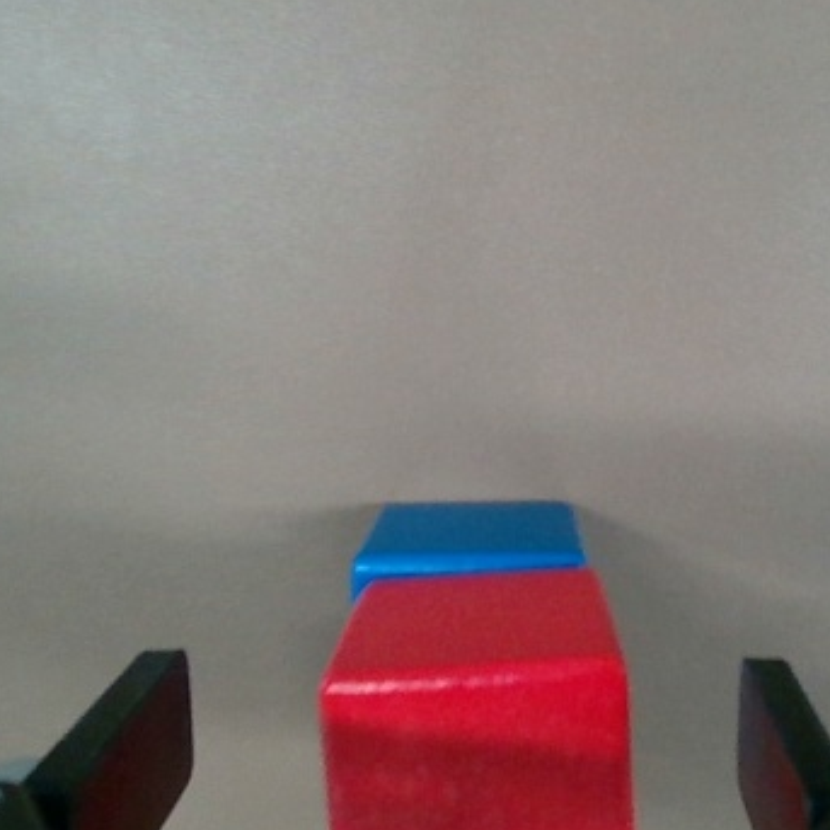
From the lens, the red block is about 0.144 m away.
